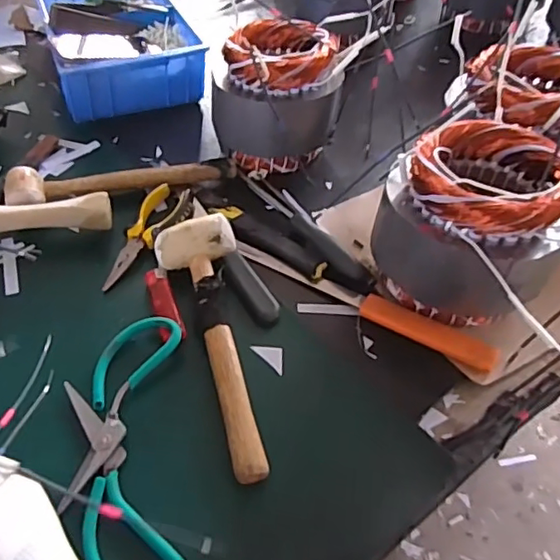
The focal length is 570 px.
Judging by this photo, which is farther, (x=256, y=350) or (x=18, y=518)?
(x=256, y=350)

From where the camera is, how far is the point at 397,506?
1.472 ft

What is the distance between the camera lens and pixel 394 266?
555mm

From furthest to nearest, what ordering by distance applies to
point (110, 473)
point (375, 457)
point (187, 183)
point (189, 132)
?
point (189, 132)
point (187, 183)
point (375, 457)
point (110, 473)

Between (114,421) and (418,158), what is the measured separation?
33.2 cm

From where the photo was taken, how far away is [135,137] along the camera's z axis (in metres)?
0.75

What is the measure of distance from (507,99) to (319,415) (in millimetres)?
356

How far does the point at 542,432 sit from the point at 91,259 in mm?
1159

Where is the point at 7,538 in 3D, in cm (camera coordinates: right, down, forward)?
(-13.5, 12.8, 26.7)

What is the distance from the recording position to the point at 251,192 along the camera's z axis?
677 millimetres

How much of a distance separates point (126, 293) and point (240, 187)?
0.698ft

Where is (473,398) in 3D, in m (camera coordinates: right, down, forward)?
(0.154, 0.097, 0.512)

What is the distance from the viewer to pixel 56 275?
22.09 inches

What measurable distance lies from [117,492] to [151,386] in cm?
10.3

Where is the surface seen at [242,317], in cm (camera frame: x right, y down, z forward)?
(-3.9, 3.4, 53.4)

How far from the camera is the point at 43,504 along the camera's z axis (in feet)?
1.01

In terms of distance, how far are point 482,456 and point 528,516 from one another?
2.937 ft

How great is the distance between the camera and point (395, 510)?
0.45 m

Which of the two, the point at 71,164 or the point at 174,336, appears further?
the point at 71,164

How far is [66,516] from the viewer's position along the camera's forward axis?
0.40m

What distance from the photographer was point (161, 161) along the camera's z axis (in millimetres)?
709

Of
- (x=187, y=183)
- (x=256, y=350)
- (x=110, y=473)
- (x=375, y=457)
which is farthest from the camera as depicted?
(x=187, y=183)

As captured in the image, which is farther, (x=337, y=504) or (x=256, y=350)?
(x=256, y=350)
